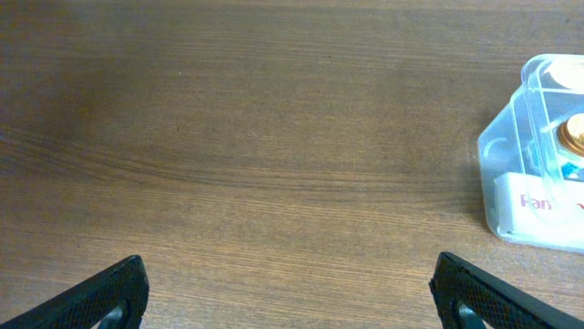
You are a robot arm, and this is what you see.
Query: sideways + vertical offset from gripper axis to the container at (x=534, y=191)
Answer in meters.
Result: right 0.207 meters and down 0.058 meters
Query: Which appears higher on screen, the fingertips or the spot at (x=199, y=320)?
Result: the fingertips
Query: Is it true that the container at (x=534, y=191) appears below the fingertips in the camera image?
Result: no
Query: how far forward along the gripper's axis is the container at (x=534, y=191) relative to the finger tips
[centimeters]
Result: 14.5 centimeters
